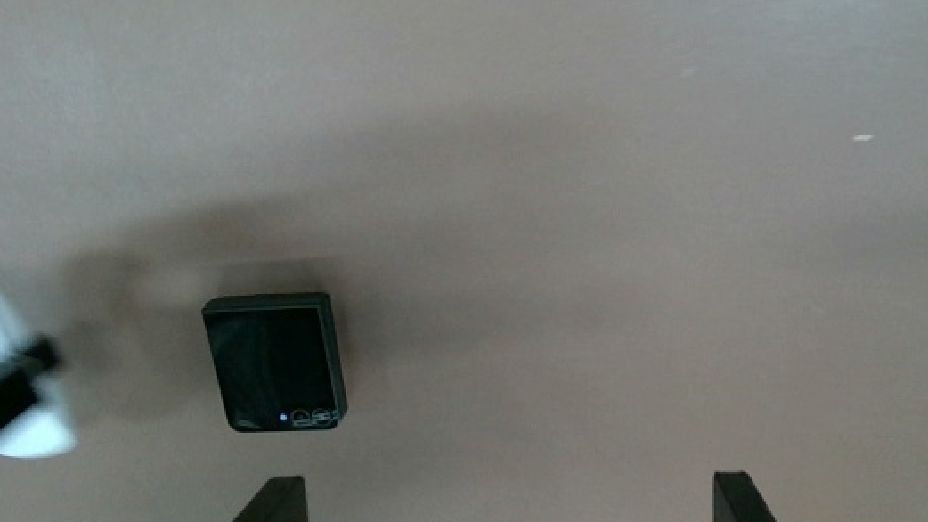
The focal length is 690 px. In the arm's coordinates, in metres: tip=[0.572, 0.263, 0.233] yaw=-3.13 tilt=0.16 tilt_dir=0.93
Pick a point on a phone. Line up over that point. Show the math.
Phone: pixel (276, 364)
Going straight down, the gripper lands at: (573, 243)
Error right in the picture ≈ -0.171 m
Error up in the picture ≈ -0.071 m
Picture right, in the arm's axes = (cos(yaw), sin(yaw)) = (cos(-3.13), sin(-3.13)) = (-1.000, -0.012)
Picture up, in the arm's axes = (-sin(yaw), cos(yaw)) = (0.012, -1.000)
Move = error right · picture right + error up · picture up = -0.171 · (-1.000, -0.012) + (-0.071) · (0.012, -1.000) = (0.170, 0.073) m
Goal = tip + move = (0.572, 0.263) + (0.170, 0.073) = (0.742, 0.336) m
Distance to move = √(0.170² + 0.073²) = 0.185 m
Lined up before the move (within 0.02 m)? 0.185 ≥ 0.02, so no
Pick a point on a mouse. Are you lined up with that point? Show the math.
Mouse: pixel (20, 401)
Going straight down, the gripper lands at: (573, 243)
Error right in the picture ≈ -0.315 m
Error up in the picture ≈ -0.088 m
Picture right, in the arm's axes = (cos(yaw), sin(yaw)) = (cos(-3.13), sin(-3.13)) = (-1.000, -0.012)
Picture up, in the arm's axes = (-sin(yaw), cos(yaw)) = (0.012, -1.000)
Move = error right · picture right + error up · picture up = -0.315 · (-1.000, -0.012) + (-0.088) · (0.012, -1.000) = (0.314, 0.092) m
Goal = tip + move = (0.572, 0.263) + (0.314, 0.092) = (0.886, 0.355) m
Distance to move = √(0.314² + 0.092²) = 0.327 m
Lined up (within 0.02 m)? 0.327 ≥ 0.02, so no
